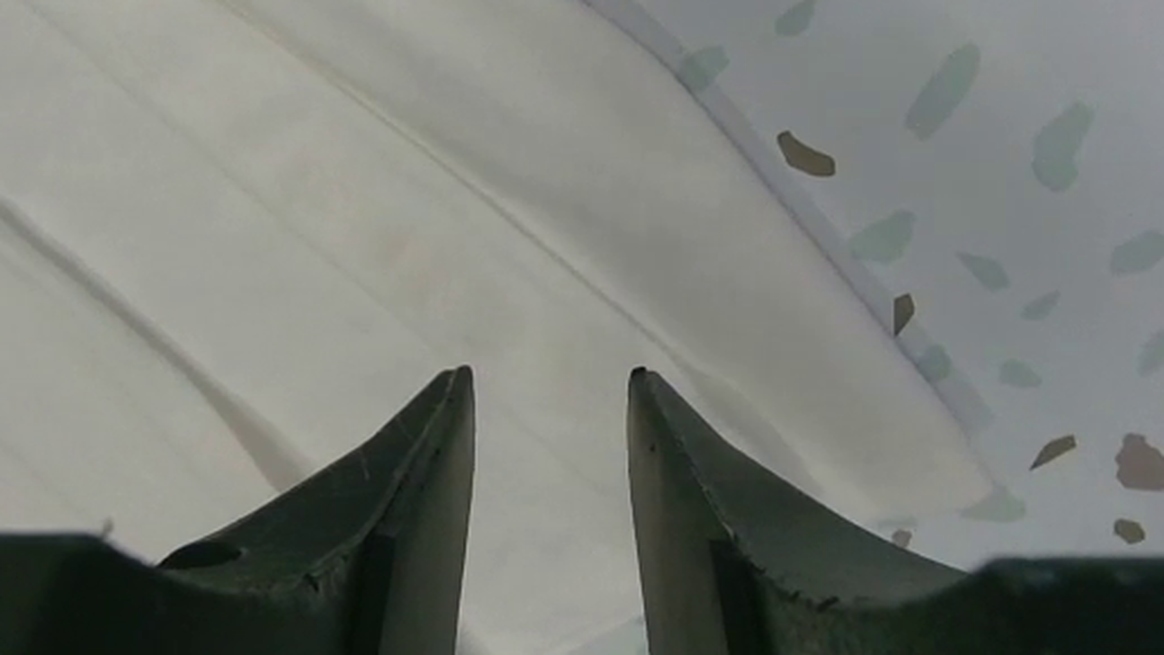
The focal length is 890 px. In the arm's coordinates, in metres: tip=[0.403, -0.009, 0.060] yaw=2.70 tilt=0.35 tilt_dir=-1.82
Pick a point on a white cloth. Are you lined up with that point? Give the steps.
White cloth: at (230, 129)
Going straight down, the gripper lands at: (567, 242)
Error right in the picture ≈ -0.072 m
Error up in the picture ≈ 0.024 m
Picture right, in the arm's axes = (cos(yaw), sin(yaw)) = (cos(2.70), sin(2.70)) = (-0.904, 0.427)
Picture up, in the arm's axes = (-sin(yaw), cos(yaw)) = (-0.427, -0.904)
Move = error right × picture right + error up × picture up = -0.072 × (-0.904, 0.427) + 0.024 × (-0.427, -0.904) = (0.055, -0.052) m
Goal = tip + move = (0.403, -0.009) + (0.055, -0.052) = (0.458, -0.061) m
Length of the move = √(0.055² + (-0.052)²) = 0.076 m
Lined up (within 0.02 m)? 0.076 ≥ 0.02, so no
